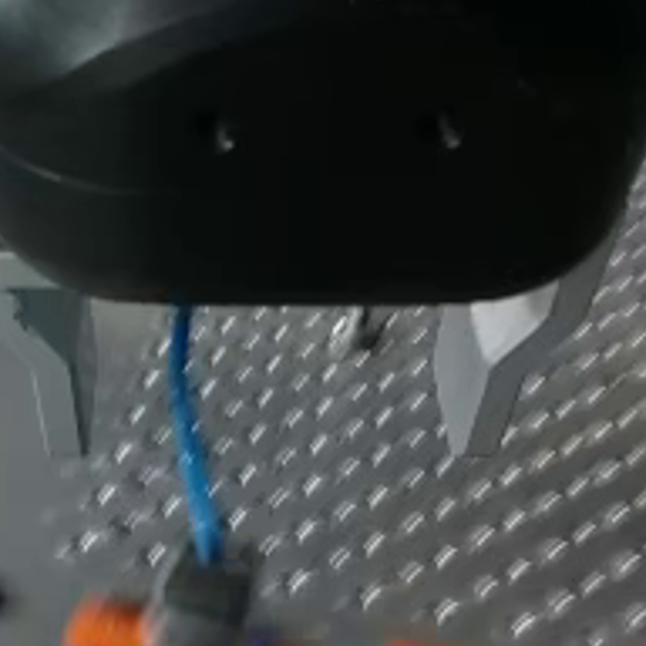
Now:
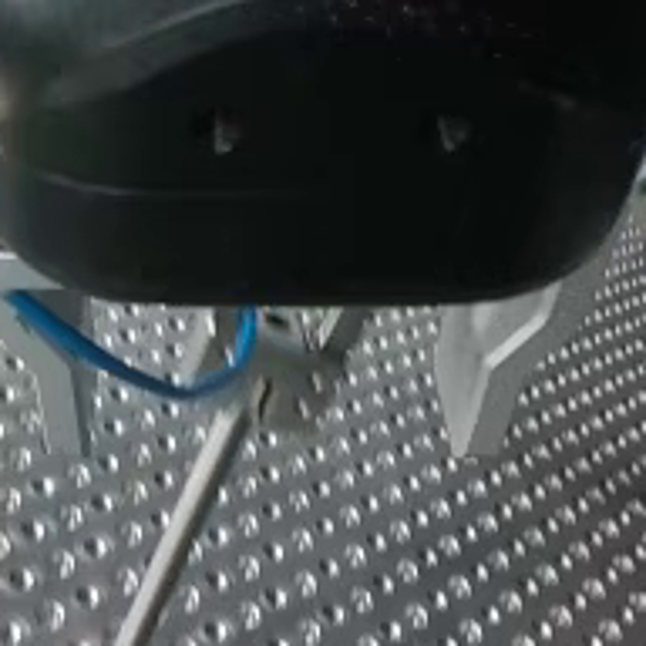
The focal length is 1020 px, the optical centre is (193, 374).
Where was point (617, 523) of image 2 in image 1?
out of view
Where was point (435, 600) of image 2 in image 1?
out of view
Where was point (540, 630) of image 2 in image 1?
out of view
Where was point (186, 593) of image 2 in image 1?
out of view
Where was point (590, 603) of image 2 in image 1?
out of view
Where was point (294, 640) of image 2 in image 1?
out of view
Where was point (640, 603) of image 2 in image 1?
out of view
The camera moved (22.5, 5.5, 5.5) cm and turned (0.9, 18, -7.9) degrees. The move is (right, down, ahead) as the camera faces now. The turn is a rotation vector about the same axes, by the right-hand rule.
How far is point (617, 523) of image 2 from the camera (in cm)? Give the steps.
In image 1: out of view, so can't triangulate
Depth by eye ≈ 42.7 cm
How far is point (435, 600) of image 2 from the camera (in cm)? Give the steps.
In image 1: out of view, so can't triangulate
Depth by eye ≈ 35.7 cm
